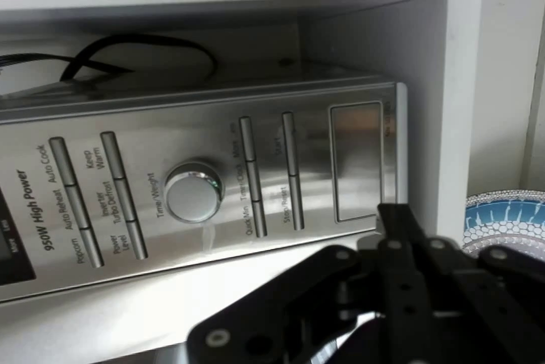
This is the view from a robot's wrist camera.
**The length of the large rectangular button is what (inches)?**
2.6in

